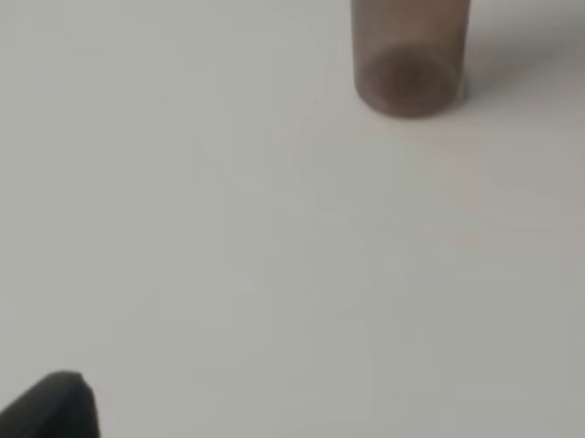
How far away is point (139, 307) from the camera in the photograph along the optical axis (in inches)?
15.75

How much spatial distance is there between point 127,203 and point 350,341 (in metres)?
0.133

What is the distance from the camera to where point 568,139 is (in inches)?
17.89

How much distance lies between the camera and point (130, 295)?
1.329 ft

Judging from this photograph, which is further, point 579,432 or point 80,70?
point 80,70

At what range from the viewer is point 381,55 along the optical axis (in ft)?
1.424

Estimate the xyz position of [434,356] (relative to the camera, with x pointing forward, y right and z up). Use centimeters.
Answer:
(37.1, 5.7, -5.5)

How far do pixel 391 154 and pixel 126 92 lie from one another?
0.478ft

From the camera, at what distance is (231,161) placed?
0.458 m

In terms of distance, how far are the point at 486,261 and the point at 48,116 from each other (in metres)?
0.235

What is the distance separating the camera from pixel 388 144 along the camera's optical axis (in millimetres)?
458

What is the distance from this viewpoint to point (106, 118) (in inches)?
18.97

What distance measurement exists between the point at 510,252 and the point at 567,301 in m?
0.034

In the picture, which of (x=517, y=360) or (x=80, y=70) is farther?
(x=80, y=70)

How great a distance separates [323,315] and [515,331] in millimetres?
79

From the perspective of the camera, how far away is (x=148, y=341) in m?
0.387

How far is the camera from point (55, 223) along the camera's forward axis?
1.439ft

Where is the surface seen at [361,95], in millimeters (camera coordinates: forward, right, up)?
(464, 34, 62)

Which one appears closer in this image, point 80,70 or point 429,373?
point 429,373

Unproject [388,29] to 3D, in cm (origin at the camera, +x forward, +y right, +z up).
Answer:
(42.1, 4.4, 8.7)

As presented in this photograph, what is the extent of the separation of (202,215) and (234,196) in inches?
0.72
